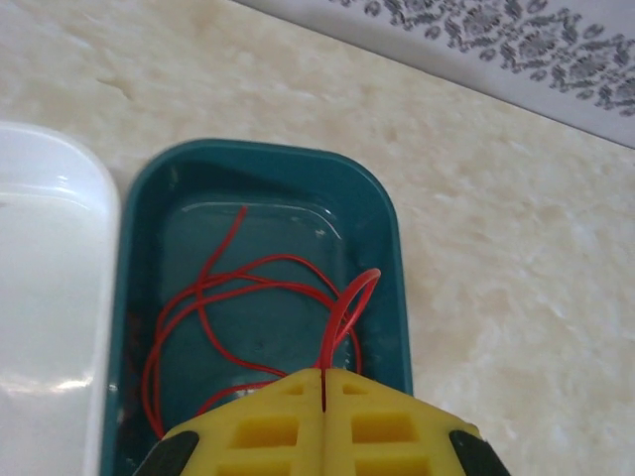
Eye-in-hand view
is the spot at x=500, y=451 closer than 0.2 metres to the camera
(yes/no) no
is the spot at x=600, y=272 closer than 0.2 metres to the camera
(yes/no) no
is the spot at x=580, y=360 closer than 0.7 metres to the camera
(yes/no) yes
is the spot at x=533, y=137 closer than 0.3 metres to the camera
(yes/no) no
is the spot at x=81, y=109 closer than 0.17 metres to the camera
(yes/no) no
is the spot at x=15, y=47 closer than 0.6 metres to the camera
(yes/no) yes
